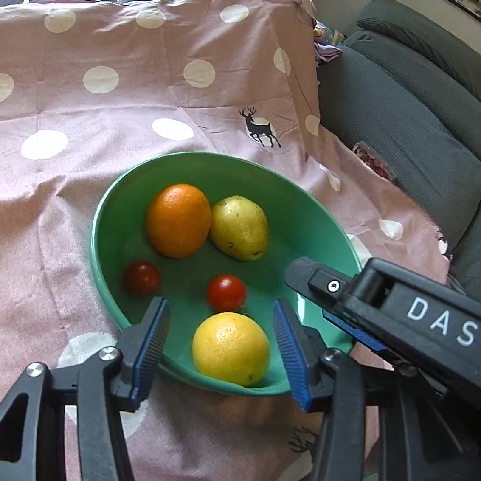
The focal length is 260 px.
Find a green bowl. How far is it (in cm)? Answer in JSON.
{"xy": [313, 225], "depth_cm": 23.9}
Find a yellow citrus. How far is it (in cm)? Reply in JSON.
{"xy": [230, 348], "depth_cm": 14.5}
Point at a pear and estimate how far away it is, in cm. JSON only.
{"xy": [239, 228], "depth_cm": 22.8}
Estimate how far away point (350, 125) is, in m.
0.56
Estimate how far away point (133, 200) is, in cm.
18.8
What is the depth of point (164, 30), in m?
0.40
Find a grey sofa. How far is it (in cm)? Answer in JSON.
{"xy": [436, 130], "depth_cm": 49.1}
